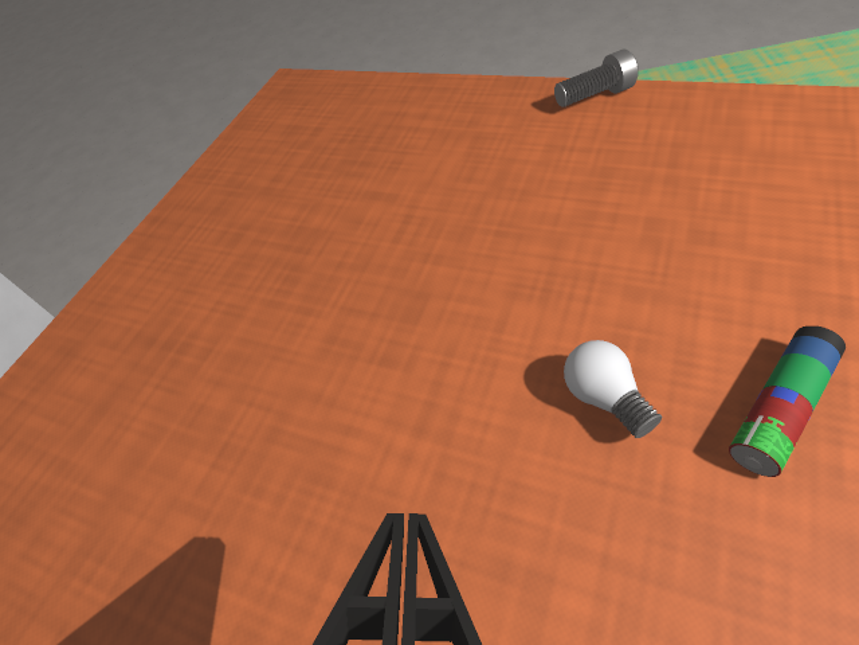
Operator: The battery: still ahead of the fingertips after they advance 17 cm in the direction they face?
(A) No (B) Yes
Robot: (A) No
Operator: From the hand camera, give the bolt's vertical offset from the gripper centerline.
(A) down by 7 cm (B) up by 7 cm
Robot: (B) up by 7 cm
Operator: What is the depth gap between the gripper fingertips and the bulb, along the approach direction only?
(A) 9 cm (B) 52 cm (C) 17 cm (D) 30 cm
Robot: (A) 9 cm
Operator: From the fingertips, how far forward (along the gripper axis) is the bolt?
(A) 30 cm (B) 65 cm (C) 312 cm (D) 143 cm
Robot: (A) 30 cm
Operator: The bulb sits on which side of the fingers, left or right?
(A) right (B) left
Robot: (A) right
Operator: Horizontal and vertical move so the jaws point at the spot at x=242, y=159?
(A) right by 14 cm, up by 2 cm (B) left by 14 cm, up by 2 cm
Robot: (B) left by 14 cm, up by 2 cm
